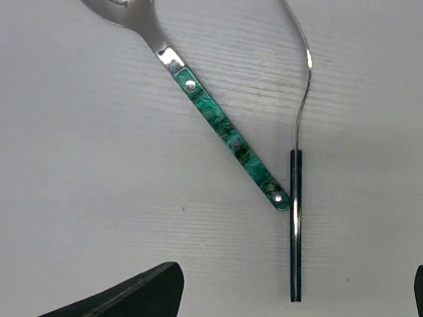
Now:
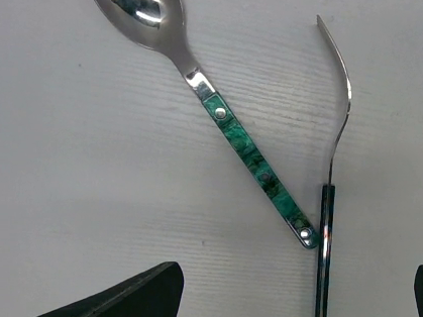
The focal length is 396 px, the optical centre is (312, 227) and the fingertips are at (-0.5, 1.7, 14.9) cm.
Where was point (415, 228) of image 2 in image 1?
[382, 190]
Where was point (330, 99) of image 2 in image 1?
[295, 68]
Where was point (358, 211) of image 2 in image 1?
[326, 174]
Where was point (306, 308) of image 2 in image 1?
[282, 267]
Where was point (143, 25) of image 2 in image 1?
[112, 3]
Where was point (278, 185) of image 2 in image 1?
[248, 152]
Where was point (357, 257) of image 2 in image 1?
[328, 219]
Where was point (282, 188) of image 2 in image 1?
[252, 154]
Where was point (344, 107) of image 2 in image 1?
[306, 75]
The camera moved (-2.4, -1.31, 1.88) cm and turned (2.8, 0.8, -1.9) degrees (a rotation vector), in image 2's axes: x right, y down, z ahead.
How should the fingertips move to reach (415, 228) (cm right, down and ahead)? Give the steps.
Match in image 1: (382, 190)
Lens distortion: small
Corrected for the turn = (382, 190) rotated by (-2.8, -0.8, 1.9) degrees = (377, 212)
Shift in x = 377 - 415 = -38 px
Pixels from centre = 377 - 312 = 65 px
Depth = (focal length × move right - pixels from centre × move ahead) / shift = (396 × (-2.4) - 65 × 1.88) / (-38) = (-950.4 - 122.2) / (-38) = -1072.6 / (-38) = 28.2 cm
Right of the camera = (x - centre x) × depth / focal length = (415 - 312) × 28.2 / 396 = 7.3 cm
Down from the camera = (y - centre y) × depth / focal length = (228 - 227) × 28.2 / 396 = 0.1 cm
Offset = (right, down, depth) - fingertips = (7.3, 0.1, 28.2) - (-0.5, 1.7, 14.9) = (7.8, -1.6, 13.3) cm
Between the fingers? no
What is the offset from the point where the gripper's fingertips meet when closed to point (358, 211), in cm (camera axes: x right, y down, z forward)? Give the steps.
Match in image 1: (326, 174)
Lens distortion: small
Corrected for the turn = (326, 174) rotated by (-2.8, -0.8, 1.9) degrees = (322, 194)
Shift in x = 322 - 358 = -36 px
Pixels from centre = 322 - 312 = 10 px
Depth = (focal length × move right - pixels from centre × move ahead) / shift = (396 × (-2.4) - 10 × 1.88) / (-36) = (-950.4 - 18.8) / (-36) = -969.2 / (-36) = 26.9 cm
Right of the camera = (x - centre x) × depth / focal length = (358 - 312) × 26.9 / 396 = 3.1 cm
Down from the camera = (y - centre y) × depth / focal length = (211 - 227) × 26.9 / 396 = -1.1 cm
Offset = (right, down, depth) - fingertips = (3.1, -1.1, 26.9) - (-0.5, 1.7, 14.9) = (3.6, -2.8, 12.0) cm
Between the fingers? no
